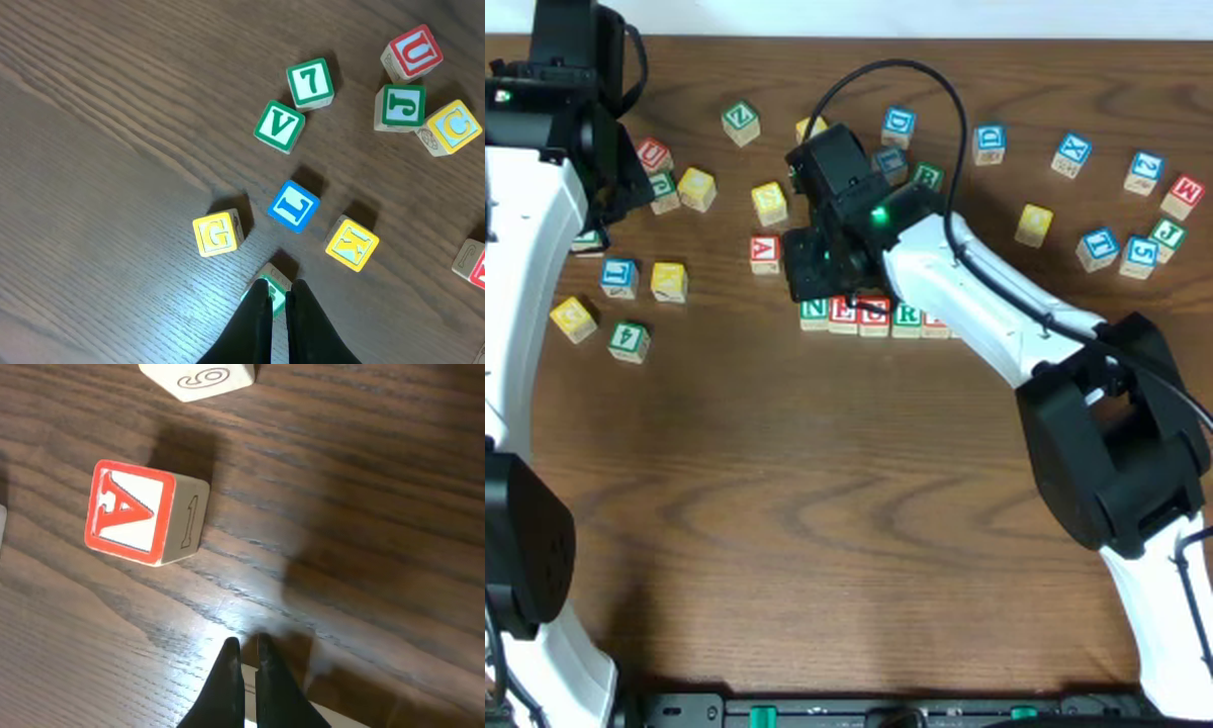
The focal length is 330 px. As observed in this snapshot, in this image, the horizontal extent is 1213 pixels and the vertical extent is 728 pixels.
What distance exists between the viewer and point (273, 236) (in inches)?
10.94

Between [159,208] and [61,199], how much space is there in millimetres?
93

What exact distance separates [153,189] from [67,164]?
0.083m

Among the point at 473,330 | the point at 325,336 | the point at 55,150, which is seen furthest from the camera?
the point at 55,150

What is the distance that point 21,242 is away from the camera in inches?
12.68

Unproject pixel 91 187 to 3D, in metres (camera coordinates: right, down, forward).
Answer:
(-0.134, 0.005, 0.308)

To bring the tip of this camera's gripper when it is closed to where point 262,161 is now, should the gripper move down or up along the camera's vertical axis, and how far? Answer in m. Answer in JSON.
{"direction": "up", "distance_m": 0.050}

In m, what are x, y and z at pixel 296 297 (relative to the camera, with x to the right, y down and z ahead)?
(0.013, 0.029, 0.080)

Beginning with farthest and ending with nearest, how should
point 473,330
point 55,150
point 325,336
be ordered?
point 55,150 > point 473,330 > point 325,336

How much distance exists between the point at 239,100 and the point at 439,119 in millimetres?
157

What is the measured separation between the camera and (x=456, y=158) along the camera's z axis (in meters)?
0.249

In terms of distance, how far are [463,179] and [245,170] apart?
7.03 inches

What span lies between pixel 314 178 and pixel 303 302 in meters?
0.202

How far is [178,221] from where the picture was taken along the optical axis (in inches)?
11.55

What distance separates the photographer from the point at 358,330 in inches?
10.44

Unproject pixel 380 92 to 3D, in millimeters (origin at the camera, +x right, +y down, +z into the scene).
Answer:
(105, -68, 241)

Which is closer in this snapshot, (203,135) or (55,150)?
(203,135)

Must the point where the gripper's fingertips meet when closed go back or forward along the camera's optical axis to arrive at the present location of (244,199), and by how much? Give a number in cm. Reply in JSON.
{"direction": "forward", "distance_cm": 18.7}

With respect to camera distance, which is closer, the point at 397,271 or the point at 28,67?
the point at 397,271

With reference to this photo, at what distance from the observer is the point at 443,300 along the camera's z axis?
9.91 inches

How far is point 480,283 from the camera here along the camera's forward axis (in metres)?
0.219

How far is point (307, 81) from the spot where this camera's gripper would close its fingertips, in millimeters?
187

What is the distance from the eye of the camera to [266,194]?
10.97 inches

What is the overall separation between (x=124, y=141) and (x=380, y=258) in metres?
0.242

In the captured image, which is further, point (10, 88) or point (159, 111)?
point (10, 88)

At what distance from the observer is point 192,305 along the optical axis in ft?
0.958

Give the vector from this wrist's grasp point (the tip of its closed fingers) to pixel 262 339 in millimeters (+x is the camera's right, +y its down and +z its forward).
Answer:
(-4, 1, -22)
